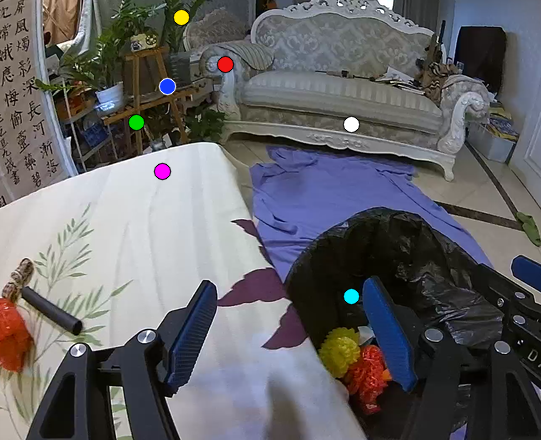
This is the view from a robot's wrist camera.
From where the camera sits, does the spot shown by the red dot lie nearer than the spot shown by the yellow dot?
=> No.
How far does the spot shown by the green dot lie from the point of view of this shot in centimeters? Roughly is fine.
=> 111 centimetres.
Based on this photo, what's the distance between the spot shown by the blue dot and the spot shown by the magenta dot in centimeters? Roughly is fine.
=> 112 centimetres.
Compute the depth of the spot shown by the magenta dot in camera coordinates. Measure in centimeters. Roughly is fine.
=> 30 centimetres.
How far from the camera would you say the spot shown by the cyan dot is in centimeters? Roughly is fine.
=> 37 centimetres.
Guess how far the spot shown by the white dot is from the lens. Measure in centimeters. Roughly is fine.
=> 144 centimetres.
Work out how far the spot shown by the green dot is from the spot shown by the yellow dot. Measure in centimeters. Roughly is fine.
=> 70 centimetres.
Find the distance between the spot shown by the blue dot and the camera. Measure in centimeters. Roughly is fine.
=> 113 centimetres.
